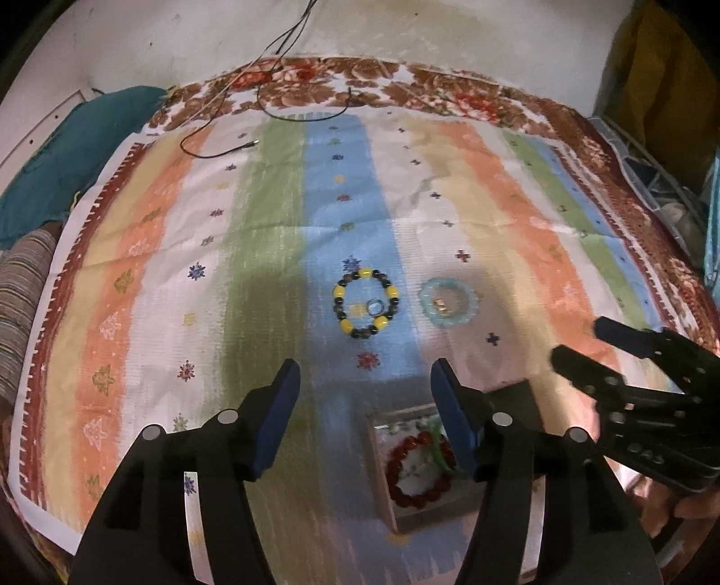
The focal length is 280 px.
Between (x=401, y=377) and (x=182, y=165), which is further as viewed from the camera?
(x=182, y=165)

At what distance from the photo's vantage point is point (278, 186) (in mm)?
383

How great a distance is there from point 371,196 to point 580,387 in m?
0.356

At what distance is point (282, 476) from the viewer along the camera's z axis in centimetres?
19.2

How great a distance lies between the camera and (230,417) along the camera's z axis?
0.076 m

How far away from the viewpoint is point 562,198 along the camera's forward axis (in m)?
0.487

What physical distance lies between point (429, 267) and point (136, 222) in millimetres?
461

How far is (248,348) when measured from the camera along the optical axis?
253mm

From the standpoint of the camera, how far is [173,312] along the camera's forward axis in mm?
258

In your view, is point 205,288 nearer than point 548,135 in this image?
Yes

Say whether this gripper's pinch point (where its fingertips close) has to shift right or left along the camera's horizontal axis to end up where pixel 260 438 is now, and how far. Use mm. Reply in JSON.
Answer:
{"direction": "left", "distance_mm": 31}

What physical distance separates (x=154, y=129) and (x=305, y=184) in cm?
57.9

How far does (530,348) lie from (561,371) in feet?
0.577

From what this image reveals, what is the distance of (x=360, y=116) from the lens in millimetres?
537

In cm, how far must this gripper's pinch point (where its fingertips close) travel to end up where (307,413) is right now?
12.9

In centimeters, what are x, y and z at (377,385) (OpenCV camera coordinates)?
(1.2, 8.4, 25.2)

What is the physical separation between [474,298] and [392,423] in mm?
174

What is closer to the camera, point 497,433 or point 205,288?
point 497,433

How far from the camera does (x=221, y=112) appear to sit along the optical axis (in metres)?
0.517

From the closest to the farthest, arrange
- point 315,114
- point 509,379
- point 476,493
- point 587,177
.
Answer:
point 476,493 < point 509,379 < point 315,114 < point 587,177

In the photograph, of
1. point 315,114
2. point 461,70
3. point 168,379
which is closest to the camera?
point 168,379

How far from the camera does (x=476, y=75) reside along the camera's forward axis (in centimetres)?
69.0

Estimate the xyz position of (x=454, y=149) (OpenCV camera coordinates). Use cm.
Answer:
(18.8, -30.8, 49.8)

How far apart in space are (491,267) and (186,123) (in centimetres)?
77.1

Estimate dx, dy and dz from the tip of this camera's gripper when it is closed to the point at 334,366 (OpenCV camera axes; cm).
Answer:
(-2.8, 3.1, 12.6)

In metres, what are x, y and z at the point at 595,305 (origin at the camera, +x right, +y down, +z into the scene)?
(0.374, 0.014, 0.333)

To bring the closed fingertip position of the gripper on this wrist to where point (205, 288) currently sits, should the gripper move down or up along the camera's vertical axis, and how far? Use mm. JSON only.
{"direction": "up", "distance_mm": 45}
